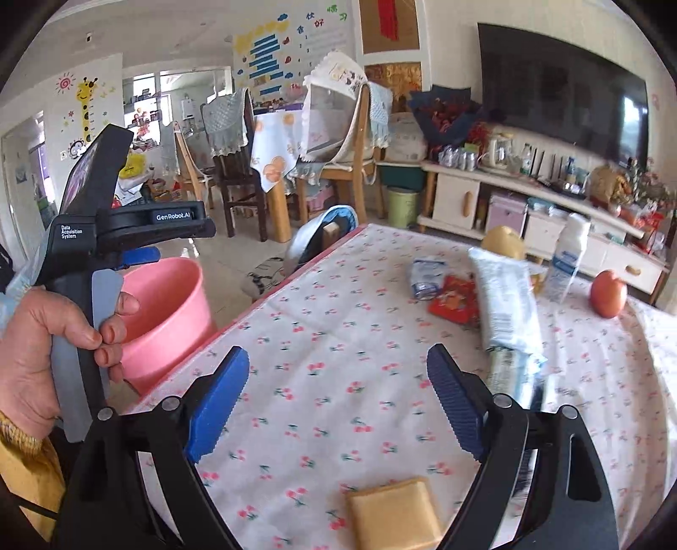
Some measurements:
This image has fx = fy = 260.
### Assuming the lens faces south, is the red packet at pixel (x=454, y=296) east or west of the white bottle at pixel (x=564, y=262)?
east

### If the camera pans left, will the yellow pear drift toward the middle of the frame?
no

